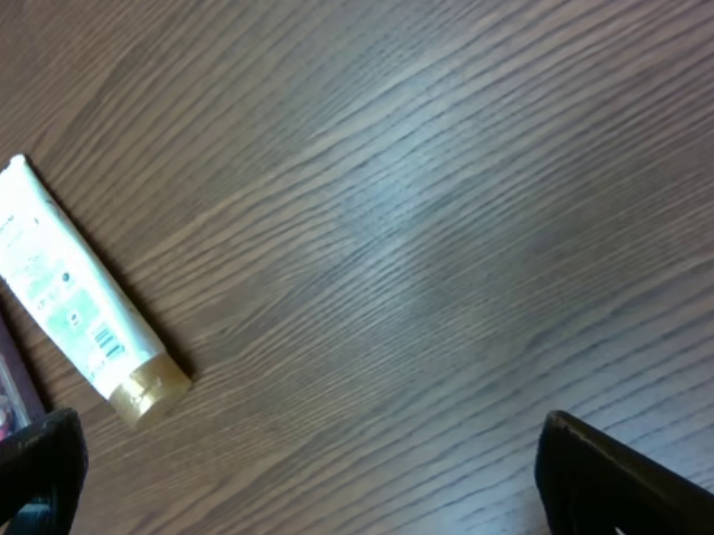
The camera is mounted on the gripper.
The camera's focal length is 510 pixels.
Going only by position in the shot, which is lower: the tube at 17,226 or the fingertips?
In the shot, the fingertips appear lower than the tube at 17,226.
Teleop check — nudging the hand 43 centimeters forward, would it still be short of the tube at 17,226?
No
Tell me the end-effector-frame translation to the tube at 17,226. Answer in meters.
The gripper should go 0.208 meters left, 0.060 meters down and 0.259 meters forward.
